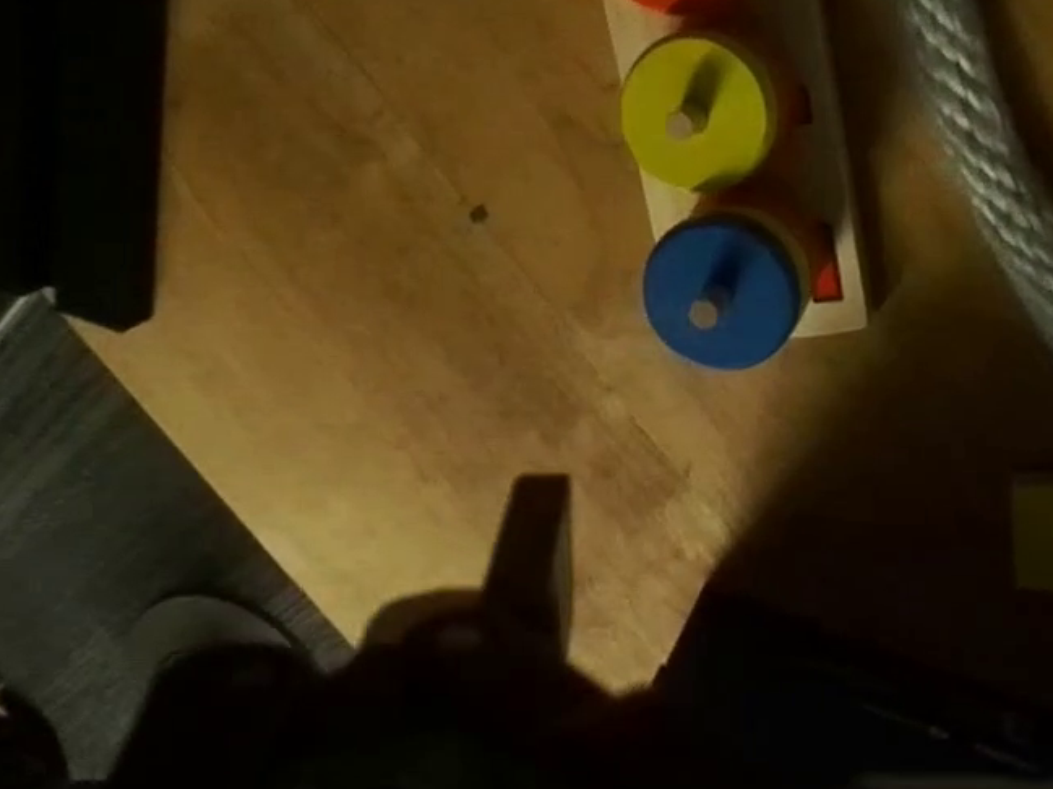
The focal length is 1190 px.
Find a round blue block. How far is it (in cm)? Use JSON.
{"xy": [735, 284], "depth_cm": 27.3}
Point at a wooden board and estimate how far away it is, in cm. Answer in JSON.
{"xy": [836, 319], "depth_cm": 31.2}
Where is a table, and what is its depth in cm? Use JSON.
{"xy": [404, 96], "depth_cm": 33.5}
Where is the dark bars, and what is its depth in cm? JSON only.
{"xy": [109, 47], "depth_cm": 34.3}
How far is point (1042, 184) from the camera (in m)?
0.297
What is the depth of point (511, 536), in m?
0.139
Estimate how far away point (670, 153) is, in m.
0.276
